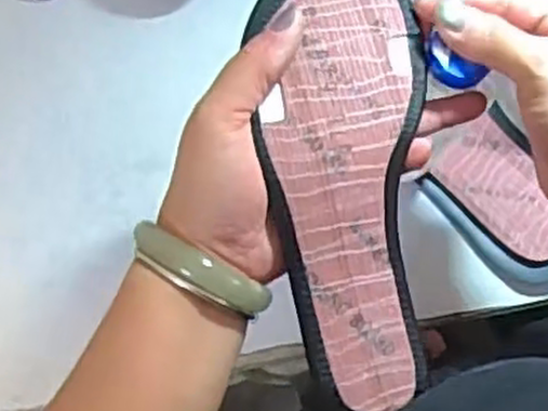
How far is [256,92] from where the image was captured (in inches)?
14.18

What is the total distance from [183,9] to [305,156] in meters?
0.277

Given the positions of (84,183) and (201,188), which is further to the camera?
(84,183)

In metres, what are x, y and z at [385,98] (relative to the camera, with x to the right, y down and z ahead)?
(0.052, -0.049, 0.380)

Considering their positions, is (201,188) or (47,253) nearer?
(201,188)

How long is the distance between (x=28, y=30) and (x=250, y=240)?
0.330 metres

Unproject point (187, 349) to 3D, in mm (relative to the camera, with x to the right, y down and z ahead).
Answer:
(-36, 62, 359)

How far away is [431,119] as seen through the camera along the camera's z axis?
39.7 cm

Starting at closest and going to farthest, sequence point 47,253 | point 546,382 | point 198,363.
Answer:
point 546,382
point 198,363
point 47,253

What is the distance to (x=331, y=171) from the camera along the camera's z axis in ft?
1.220

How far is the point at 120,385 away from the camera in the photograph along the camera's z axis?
351mm

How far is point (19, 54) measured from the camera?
24.29 inches

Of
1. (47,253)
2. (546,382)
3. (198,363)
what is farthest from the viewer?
(47,253)

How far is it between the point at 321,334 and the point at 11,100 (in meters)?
0.346

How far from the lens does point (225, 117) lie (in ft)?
1.165

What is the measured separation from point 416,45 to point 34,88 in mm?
327

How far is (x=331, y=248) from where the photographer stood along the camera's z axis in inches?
14.83

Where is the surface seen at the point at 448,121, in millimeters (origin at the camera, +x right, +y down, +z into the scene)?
(85, -41, 399)

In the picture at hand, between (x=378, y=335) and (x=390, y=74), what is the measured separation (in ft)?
0.398

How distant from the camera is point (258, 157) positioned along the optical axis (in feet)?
1.205

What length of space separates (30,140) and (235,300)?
0.988 ft

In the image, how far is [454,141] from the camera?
21.89 inches

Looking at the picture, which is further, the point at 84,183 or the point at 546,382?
the point at 84,183
